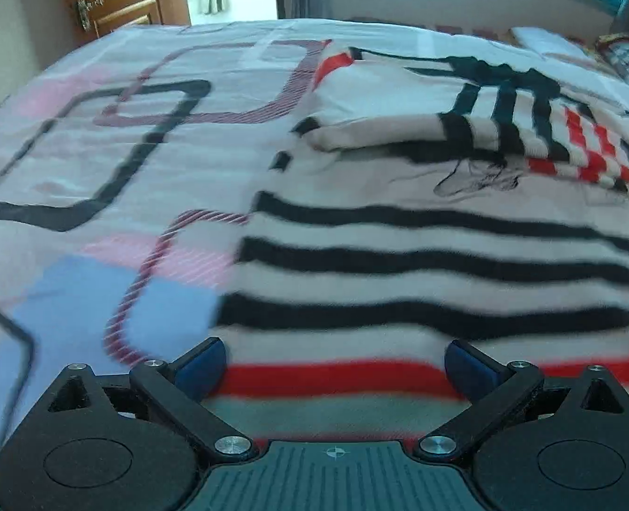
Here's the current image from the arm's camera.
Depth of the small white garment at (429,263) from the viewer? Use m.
0.174 m

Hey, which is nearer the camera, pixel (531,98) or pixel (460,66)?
pixel (531,98)

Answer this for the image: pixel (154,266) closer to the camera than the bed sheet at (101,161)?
yes

